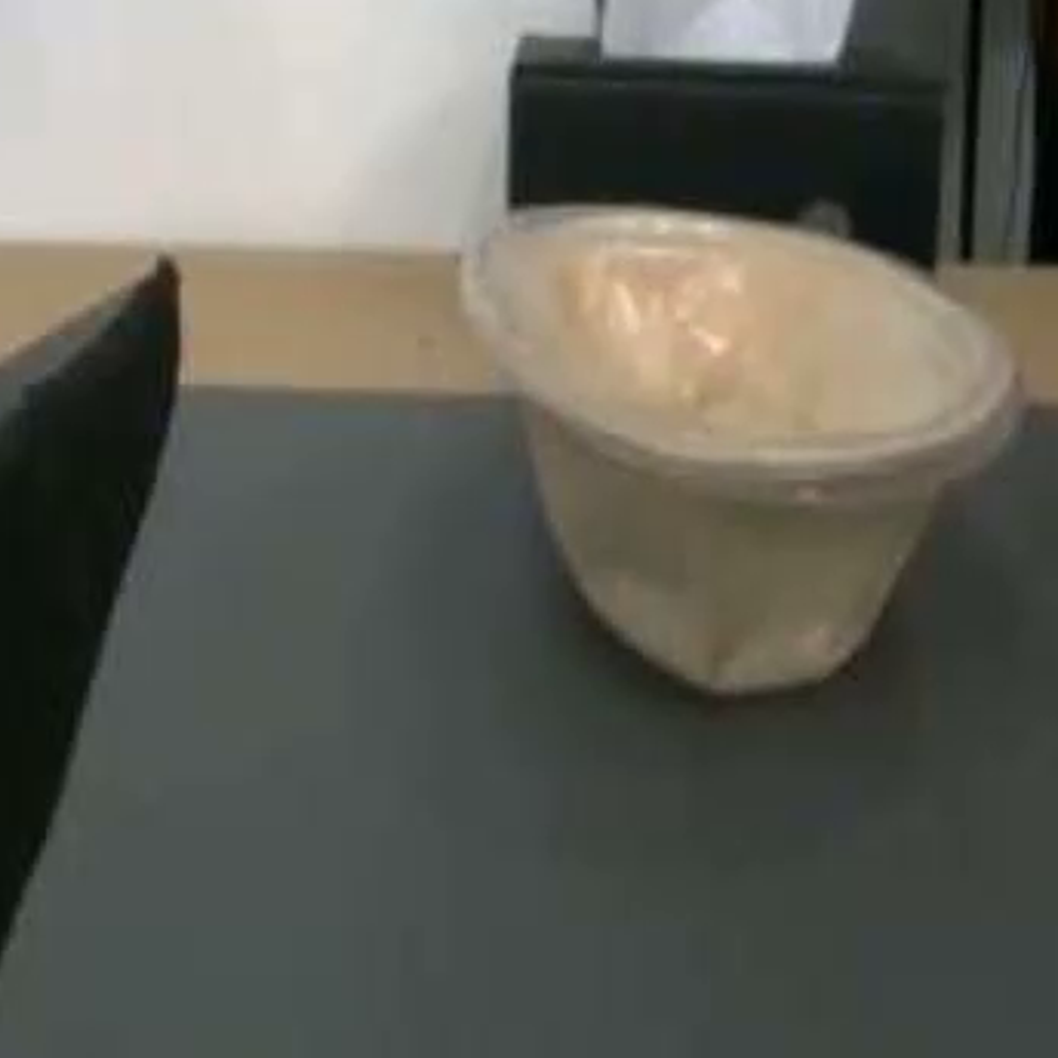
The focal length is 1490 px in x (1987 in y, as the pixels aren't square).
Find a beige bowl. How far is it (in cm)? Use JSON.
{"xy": [745, 472], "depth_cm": 33.5}
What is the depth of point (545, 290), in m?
0.481
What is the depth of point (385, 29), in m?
0.803
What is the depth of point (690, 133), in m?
0.660
